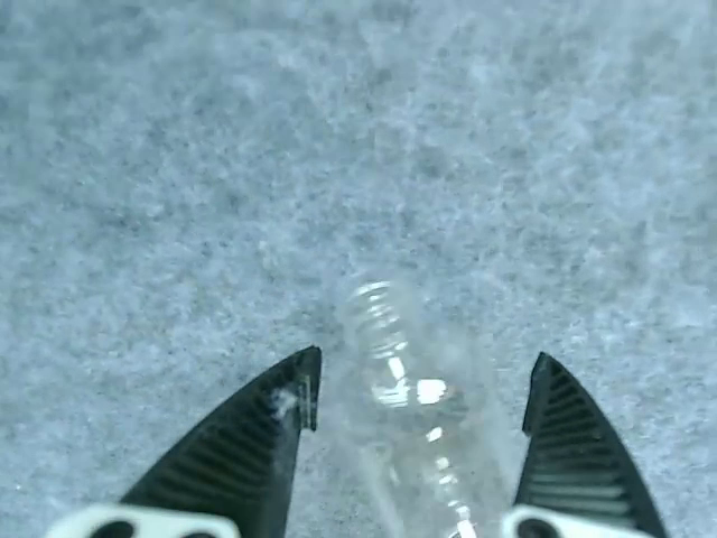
### Depth to the surface at <495, 335>, please. Answer in a sentence.
It's 0.141 m away.

### Give me the depth of the surface at <109, 77>. Answer in a sentence.
The camera is 0.117 m from the surface at <109, 77>.

### Camera-to-surface at <187, 250> range? Tell me briefly.
0.135 m.

### how far is the surface at <40, 355> from the surface at <495, 335> in real life
Tell me briefly.
Just about 0.135 m.

